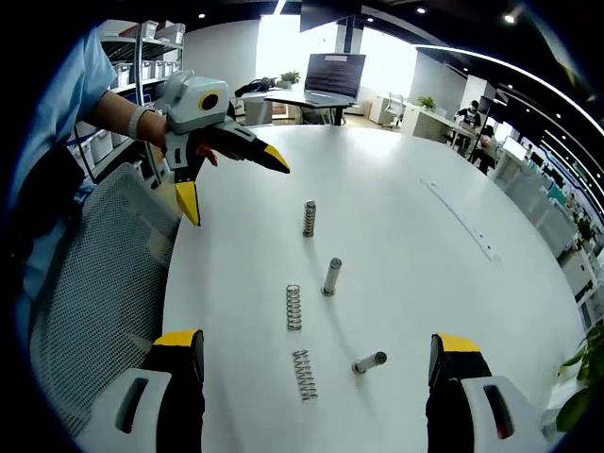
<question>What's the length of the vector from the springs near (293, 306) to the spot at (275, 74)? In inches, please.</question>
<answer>165.6</answer>
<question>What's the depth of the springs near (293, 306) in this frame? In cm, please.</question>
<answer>22.0</answer>
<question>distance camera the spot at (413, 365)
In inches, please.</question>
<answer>6.8</answer>
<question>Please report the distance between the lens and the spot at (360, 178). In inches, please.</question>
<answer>17.1</answer>
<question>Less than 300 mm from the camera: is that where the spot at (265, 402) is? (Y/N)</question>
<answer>Y.</answer>
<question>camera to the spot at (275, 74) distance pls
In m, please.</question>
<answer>2.823</answer>
